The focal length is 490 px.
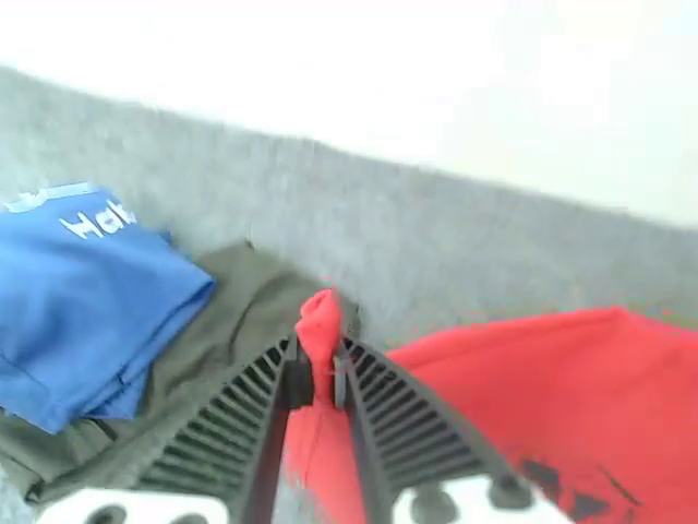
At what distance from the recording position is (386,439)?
9.3 cm

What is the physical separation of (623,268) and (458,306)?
0.550 ft

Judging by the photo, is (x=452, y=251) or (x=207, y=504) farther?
(x=452, y=251)

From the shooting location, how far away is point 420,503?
0.074 metres

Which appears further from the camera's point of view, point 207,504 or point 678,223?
point 678,223

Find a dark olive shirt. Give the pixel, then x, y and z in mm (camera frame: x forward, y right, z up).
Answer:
[208,361], at (367, -97, -75)

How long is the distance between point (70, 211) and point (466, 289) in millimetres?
331

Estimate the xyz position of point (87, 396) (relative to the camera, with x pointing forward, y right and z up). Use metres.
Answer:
(0.326, -0.165, -0.090)

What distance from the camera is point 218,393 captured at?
10.5 centimetres

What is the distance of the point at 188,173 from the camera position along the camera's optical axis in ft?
1.692

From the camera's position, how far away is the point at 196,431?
0.309 feet

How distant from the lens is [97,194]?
1.258ft

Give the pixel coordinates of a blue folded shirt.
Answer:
(75, 290)

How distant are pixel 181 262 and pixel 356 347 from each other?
0.283 m

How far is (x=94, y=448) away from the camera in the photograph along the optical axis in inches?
12.84

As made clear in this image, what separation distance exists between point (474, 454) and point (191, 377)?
30.9cm

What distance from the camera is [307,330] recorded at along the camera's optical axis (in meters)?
0.131

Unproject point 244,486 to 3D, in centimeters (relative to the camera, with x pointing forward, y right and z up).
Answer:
(8.0, -1.5, -3.7)

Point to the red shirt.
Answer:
(513, 403)

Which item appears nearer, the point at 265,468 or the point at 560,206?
the point at 265,468
